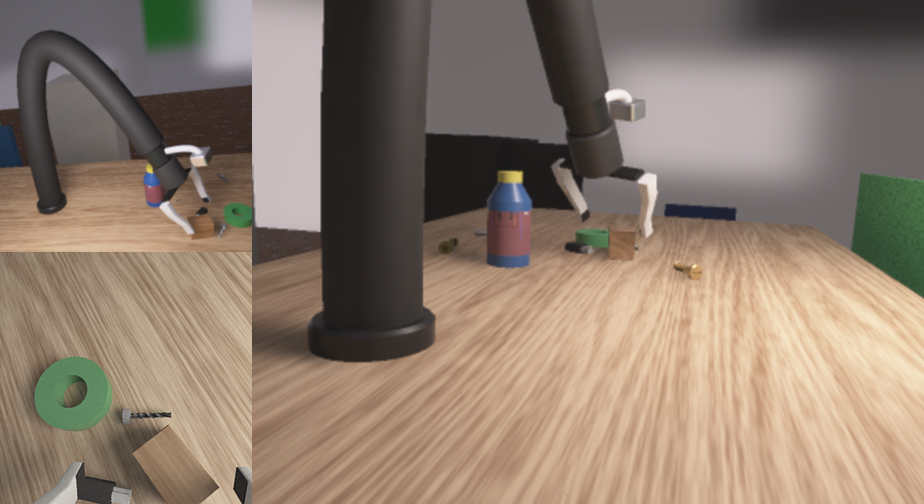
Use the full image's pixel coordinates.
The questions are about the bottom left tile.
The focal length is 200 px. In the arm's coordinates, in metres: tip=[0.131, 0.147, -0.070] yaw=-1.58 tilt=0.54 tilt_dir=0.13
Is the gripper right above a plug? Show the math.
Plug: at (105, 491)
Spot straight below the gripper: (158, 475)
Offset right in the image ≈ -0.044 m
Offset up in the image ≈ -0.017 m
Image right, in the arm's axes = (cos(yaw), sin(yaw)) = (cos(-1.58), sin(-1.58)) = (-0.009, -1.000)
Image up, in the arm's axes = (-sin(yaw), cos(yaw)) = (1.000, -0.009)
Move = offset right × image right + offset up × image up = -0.044 × (-0.009, -1.000) + (-0.017) × (1.000, -0.009) = (-0.017, 0.044) m
Target = tip + move = (0.131, 0.147) + (-0.017, 0.044) = (0.114, 0.191) m
Length of the move = √((-0.017)² + 0.044²) = 0.047 m
Lined up (within 0.02 m)? 0.047 ≥ 0.02, so no
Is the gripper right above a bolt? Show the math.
Bolt: at (140, 416)
Spot straight below the gripper: (158, 475)
Offset right in the image ≈ -0.017 m
Offset up in the image ≈ 0.047 m
Image right, in the arm's axes = (cos(yaw), sin(yaw)) = (cos(-1.58), sin(-1.58)) = (-0.009, -1.000)
Image up, in the arm's axes = (-sin(yaw), cos(yaw)) = (1.000, -0.009)
Move = offset right × image right + offset up × image up = -0.017 × (-0.009, -1.000) + 0.047 × (1.000, -0.009) = (0.047, 0.017) m
Target = tip + move = (0.131, 0.147) + (0.047, 0.017) = (0.178, 0.164) m
Length of the move = √(0.047² + 0.017²) = 0.050 m
Lined up (within 0.02 m)? 0.050 ≥ 0.02, so no
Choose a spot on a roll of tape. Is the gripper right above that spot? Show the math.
Roll of tape: at (58, 386)
Spot straight below the gripper: (158, 475)
Offset right in the image ≈ -0.097 m
Offset up in the image ≈ 0.074 m
Image right, in the arm's axes = (cos(yaw), sin(yaw)) = (cos(-1.58), sin(-1.58)) = (-0.009, -1.000)
Image up, in the arm's axes = (-sin(yaw), cos(yaw)) = (1.000, -0.009)
Move = offset right × image right + offset up × image up = -0.097 × (-0.009, -1.000) + 0.074 × (1.000, -0.009) = (0.075, 0.096) m
Target = tip + move = (0.131, 0.147) + (0.075, 0.096) = (0.206, 0.243) m
Length of the move = √(0.075² + 0.096²) = 0.122 m
Lined up (within 0.02 m)? 0.122 ≥ 0.02, so no
